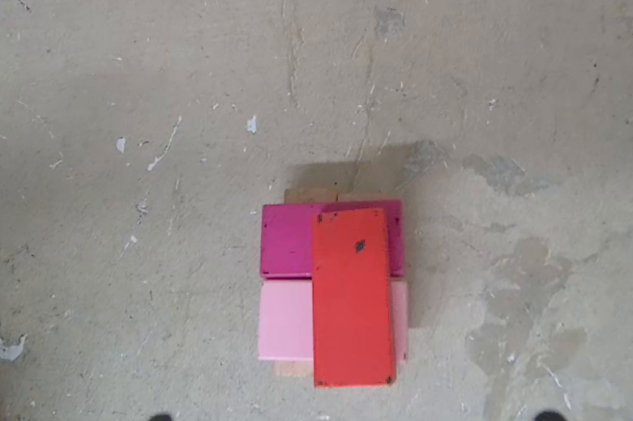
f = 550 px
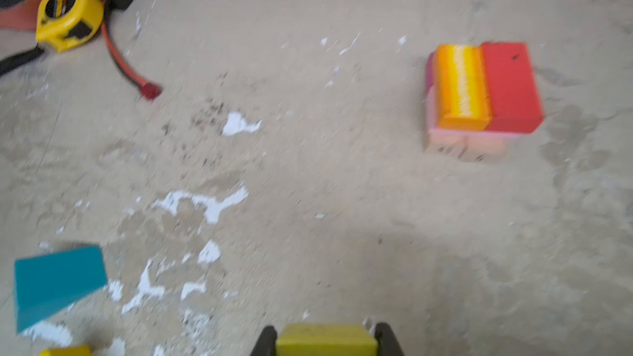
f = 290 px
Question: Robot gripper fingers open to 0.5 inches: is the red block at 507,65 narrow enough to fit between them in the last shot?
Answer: No

